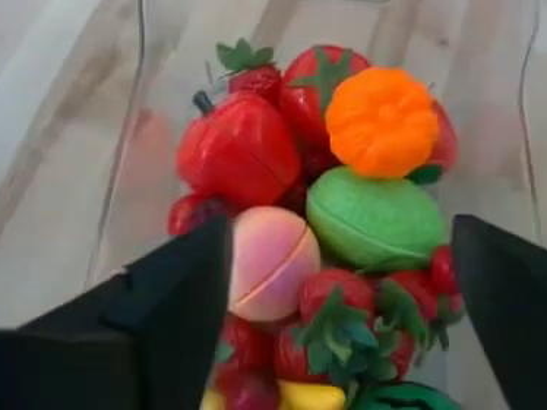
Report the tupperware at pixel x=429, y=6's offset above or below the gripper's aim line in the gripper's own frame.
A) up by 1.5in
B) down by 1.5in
A) up by 1.5in
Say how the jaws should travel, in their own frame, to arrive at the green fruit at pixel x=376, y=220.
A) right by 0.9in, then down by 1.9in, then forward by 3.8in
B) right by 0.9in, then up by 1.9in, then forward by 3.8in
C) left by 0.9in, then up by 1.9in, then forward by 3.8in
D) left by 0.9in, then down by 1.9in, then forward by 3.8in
A) right by 0.9in, then down by 1.9in, then forward by 3.8in
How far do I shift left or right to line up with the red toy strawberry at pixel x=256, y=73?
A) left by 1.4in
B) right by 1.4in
A) left by 1.4in
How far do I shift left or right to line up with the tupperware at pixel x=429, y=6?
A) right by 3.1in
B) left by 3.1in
A) right by 3.1in
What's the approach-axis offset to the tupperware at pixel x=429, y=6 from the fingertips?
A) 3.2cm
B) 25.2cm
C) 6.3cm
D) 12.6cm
B) 25.2cm
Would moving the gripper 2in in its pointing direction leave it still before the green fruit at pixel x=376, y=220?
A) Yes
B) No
A) Yes
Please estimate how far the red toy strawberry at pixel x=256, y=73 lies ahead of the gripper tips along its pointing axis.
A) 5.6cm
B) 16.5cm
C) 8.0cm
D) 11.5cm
B) 16.5cm
